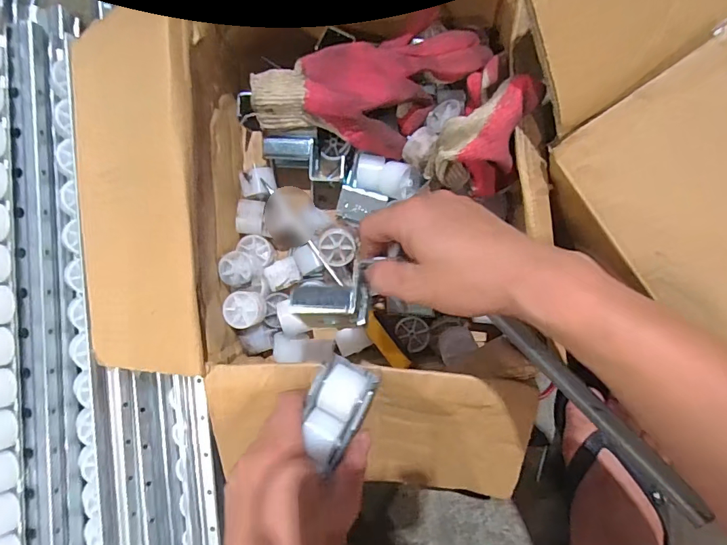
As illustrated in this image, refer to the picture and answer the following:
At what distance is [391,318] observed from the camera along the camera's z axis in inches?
16.92

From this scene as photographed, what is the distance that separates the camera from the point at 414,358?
0.431 m

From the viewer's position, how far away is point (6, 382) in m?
0.386

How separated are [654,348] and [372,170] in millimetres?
289

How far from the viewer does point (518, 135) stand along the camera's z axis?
13.37 inches

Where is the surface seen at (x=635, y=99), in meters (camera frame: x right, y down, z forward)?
(0.187, -0.119, 0.306)

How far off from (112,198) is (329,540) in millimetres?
313

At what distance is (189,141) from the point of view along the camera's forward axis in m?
0.352

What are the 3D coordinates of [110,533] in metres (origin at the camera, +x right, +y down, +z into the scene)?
(-0.240, 0.248, 0.422)

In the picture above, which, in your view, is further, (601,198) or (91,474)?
(91,474)

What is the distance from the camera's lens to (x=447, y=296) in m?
0.258

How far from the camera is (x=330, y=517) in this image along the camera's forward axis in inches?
10.98

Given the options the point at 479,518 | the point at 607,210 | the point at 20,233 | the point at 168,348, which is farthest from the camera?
the point at 479,518

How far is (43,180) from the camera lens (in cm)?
40.9

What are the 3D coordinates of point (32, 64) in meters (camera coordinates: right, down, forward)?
(-0.305, -0.191, 0.408)

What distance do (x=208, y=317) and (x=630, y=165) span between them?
0.345 m

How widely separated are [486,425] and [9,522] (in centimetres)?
41.7

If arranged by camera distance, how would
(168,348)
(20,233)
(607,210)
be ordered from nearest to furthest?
(607,210)
(168,348)
(20,233)

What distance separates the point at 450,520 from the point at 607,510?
0.151 metres

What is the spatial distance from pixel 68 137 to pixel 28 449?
0.284m

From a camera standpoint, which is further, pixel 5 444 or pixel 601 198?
pixel 5 444

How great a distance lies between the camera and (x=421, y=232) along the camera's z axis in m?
0.263

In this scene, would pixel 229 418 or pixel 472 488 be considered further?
pixel 472 488
